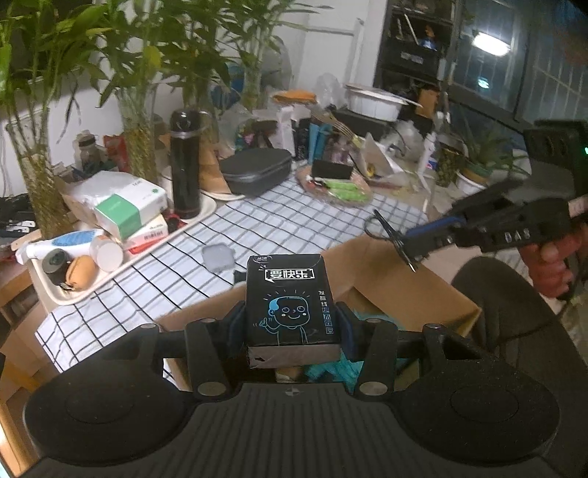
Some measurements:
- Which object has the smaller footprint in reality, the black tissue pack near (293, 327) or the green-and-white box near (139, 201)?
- the black tissue pack
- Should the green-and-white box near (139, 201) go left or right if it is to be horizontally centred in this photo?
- right
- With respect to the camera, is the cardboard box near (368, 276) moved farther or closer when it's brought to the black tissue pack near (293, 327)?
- closer
